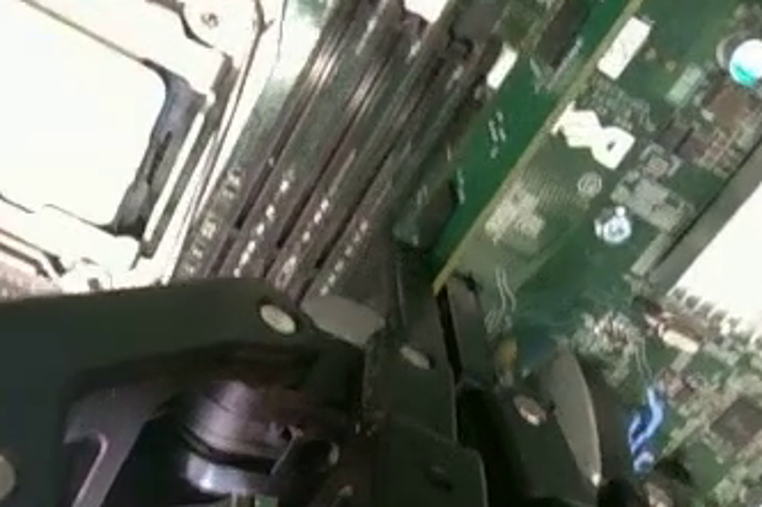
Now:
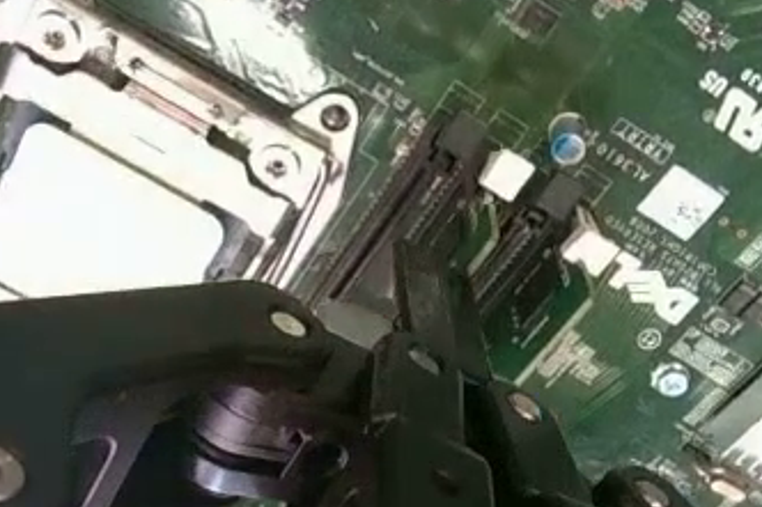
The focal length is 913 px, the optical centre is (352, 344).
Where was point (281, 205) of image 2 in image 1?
[217, 59]
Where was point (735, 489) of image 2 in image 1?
[688, 340]
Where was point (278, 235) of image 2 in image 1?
[218, 90]
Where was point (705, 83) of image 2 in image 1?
out of view
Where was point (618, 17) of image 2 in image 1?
out of view
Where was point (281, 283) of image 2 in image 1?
[226, 143]
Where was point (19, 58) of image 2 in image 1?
out of view
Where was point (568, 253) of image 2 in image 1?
[497, 87]
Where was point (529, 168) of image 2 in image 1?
out of view
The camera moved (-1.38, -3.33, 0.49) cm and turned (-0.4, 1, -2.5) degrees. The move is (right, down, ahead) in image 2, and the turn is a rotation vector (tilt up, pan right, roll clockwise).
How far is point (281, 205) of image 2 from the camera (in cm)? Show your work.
Match in image 1: (217, 59)
Lens distortion: small
Without the rotation = (217, 59) rotated by (0.4, -1, 2.5) degrees = (213, 45)
Parallax in y = 45 - 205 = -160 px
Pixels from centre = 45 - 344 = -299 px
Depth = (focal length * move down - pixels from centre * move ahead) / parallax = (913 * (-3.33) - (-299) * 0.49) / (-160) = (-3040.29 - (-146.51)) / (-160) = -2893.78 / (-160) = 18.1 cm
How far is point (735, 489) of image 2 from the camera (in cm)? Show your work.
Match in image 1: (688, 340)
Lens distortion: small
Without the rotation = (688, 340) rotated by (0.4, -1, 2.5) degrees = (670, 348)
Parallax in y = 348 - 489 = -141 px
Pixels from centre = 348 - 344 = 4 px
Depth = (focal length * move down - pixels from centre * move ahead) / parallax = (913 * (-3.33) - 4 * 0.49) / (-141) = (-3040.29 - 1.96) / (-141) = -3042.25 / (-141) = 21.6 cm
